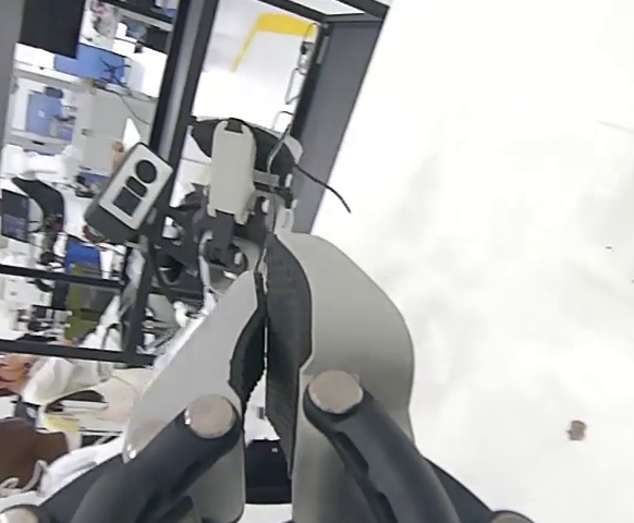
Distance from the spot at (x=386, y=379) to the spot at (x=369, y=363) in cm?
0.4 centimetres

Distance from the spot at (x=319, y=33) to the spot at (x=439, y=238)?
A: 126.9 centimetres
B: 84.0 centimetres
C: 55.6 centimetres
B

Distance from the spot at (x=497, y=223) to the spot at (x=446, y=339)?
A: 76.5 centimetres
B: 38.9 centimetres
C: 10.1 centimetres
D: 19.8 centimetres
C

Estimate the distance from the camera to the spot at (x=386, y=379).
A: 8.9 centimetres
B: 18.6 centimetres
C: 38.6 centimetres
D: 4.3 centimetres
A

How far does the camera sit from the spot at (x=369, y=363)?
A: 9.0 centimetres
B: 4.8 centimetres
A

